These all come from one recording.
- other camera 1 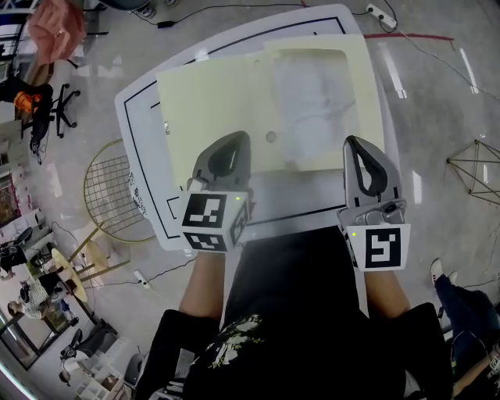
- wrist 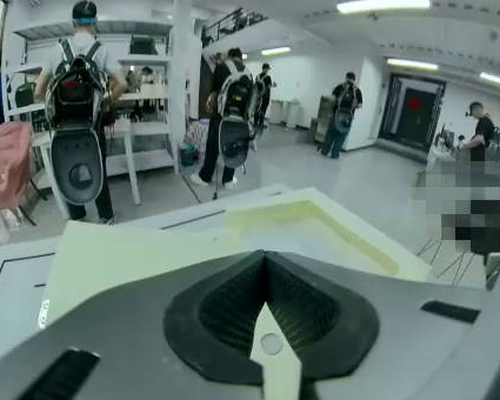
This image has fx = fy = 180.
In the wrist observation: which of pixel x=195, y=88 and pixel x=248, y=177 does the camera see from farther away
pixel x=195, y=88
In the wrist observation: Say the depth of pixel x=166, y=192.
191 centimeters
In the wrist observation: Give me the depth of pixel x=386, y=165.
350 centimeters
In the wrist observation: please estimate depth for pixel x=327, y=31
258 centimeters
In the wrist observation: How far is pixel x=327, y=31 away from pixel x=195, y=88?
351 centimeters
